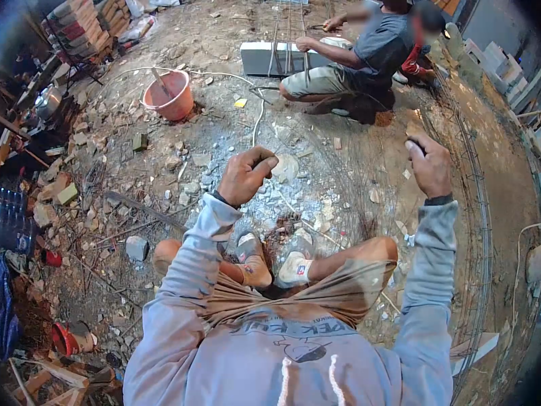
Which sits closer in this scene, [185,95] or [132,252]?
[132,252]

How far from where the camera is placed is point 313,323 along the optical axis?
33.1cm

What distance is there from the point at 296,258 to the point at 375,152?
752 millimetres

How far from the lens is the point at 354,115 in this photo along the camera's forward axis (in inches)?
43.58

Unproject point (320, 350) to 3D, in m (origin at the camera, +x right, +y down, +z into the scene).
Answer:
(0.068, 0.195, 0.219)

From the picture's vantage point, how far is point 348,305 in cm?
47.9

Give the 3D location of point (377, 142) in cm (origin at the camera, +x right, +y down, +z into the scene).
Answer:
(62.9, -34.7, 106.3)

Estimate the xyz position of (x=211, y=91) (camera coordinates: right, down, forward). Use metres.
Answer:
(-0.361, -0.686, 1.117)

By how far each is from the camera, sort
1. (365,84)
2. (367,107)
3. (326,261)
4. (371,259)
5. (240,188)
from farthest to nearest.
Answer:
(367,107) > (365,84) > (326,261) > (371,259) > (240,188)

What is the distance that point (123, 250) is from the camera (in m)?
0.797

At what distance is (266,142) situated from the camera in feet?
3.315

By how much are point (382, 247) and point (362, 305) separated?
168 mm

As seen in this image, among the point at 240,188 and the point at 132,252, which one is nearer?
the point at 240,188

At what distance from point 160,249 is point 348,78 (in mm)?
1081

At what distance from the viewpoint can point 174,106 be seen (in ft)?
3.030

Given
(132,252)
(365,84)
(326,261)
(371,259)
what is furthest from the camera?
(365,84)

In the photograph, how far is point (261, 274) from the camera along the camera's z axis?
736 millimetres

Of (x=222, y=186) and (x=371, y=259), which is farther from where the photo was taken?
(x=371, y=259)

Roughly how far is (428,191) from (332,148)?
0.820 m

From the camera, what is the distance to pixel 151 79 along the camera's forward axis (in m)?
1.280

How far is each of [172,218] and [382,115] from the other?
4.470 ft

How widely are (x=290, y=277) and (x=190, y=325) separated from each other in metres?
0.527

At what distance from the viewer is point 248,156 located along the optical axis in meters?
0.337
